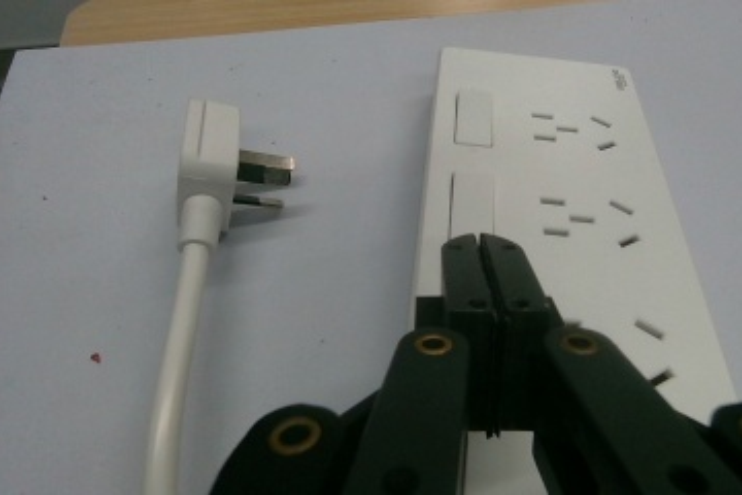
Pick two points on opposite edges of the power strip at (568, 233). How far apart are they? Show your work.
Physical size ≈ 8.4 cm
Opposite edges: (423, 217), (685, 247)
Size in pixels = √((685 - 423)² + (247 - 217)²) = 264 px
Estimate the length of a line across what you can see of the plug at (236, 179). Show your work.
Physical size ≈ 3.3 cm
Opposite edges: (181, 171), (283, 186)
Size in pixels = √((283 - 181)² + (186 - 171)²) = 103 px
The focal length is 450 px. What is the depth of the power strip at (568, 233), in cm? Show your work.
Distance = focal length · physical size / size in pixels = 450 · 8.4 / 264 = 14.3 cm
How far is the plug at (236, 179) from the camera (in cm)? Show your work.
Distance = focal length · physical size / size in pixels = 450 · 3.3 / 103 = 14.4 cm
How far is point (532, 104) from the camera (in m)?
0.178
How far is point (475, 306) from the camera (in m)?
0.082
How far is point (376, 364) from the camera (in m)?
0.137
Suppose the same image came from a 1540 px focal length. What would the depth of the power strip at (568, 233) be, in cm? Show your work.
Distance = focal length · physical size / size in pixels = 1540 · 8.4 / 264 = 49.0 cm
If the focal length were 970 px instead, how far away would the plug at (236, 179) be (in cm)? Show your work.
Distance = focal length · physical size / size in pixels = 970 · 3.3 / 103 = 31.1 cm
